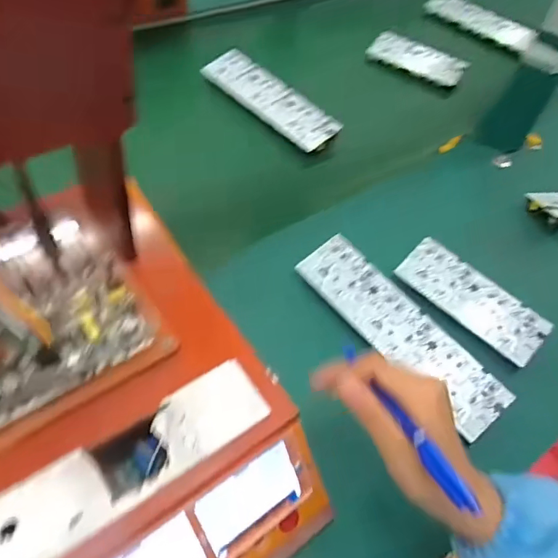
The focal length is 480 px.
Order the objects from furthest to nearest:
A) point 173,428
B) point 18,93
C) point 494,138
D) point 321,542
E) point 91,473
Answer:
point 494,138 → point 321,542 → point 173,428 → point 91,473 → point 18,93

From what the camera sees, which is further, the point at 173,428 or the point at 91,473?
the point at 173,428

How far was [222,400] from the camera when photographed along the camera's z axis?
1.139 feet

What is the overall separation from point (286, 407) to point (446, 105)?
0.642 m

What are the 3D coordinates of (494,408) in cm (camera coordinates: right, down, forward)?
(19.8, 11.9, 44.1)

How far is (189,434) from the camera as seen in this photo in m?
0.330

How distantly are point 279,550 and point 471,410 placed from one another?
0.698 ft

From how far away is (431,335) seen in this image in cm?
47.4

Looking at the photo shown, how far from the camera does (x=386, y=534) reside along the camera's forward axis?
411 mm

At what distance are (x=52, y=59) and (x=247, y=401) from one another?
9.76 inches

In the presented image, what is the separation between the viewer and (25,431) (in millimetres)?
313

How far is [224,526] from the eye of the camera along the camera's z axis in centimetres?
35.9

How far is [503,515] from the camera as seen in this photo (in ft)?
1.047

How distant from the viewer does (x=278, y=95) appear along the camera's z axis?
70.2cm

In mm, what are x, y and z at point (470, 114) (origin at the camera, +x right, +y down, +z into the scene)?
(308, -264, 771)

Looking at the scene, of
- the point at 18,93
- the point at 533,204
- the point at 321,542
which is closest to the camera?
the point at 18,93

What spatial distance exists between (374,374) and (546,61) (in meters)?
0.514

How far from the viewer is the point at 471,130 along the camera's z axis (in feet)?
2.450

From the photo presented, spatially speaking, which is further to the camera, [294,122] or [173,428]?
[294,122]

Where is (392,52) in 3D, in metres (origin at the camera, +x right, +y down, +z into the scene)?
(0.194, -0.388, 0.822)

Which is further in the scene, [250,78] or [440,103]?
[440,103]

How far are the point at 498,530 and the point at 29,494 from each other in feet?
0.982

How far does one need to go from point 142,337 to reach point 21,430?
0.313 ft
